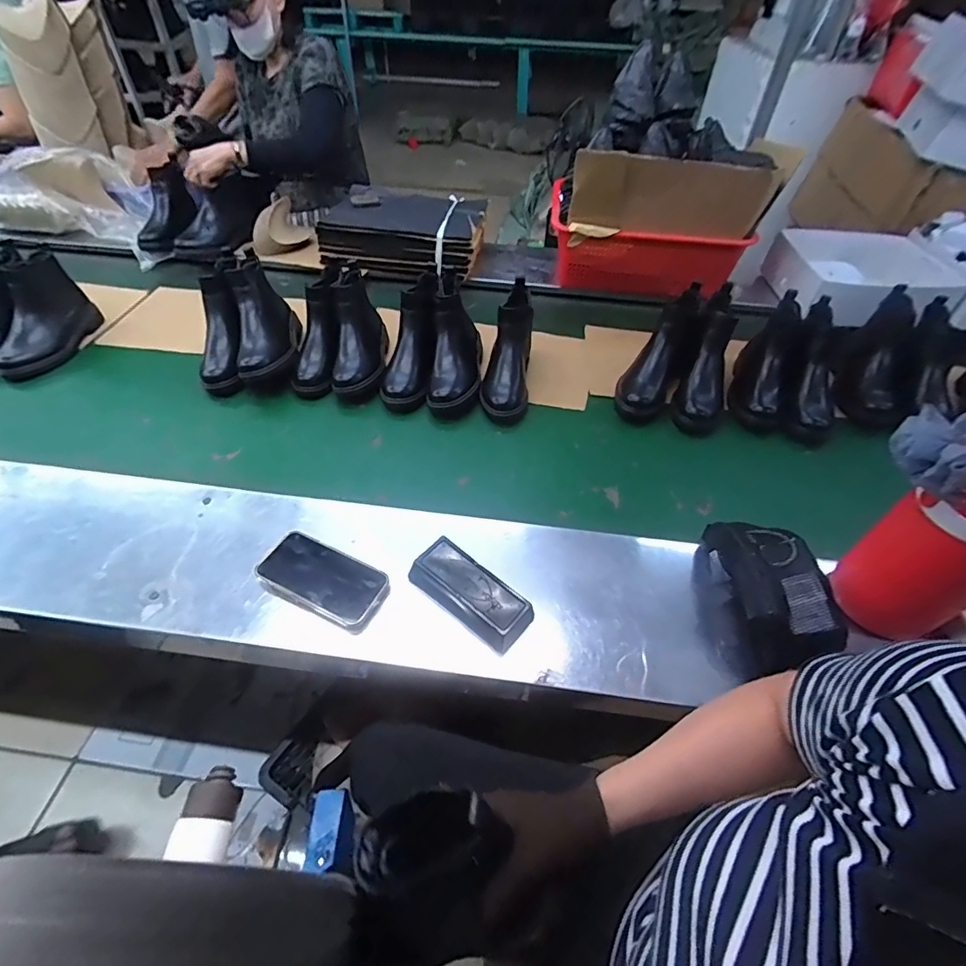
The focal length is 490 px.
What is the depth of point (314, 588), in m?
0.621
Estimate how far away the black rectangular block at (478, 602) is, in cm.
61.0
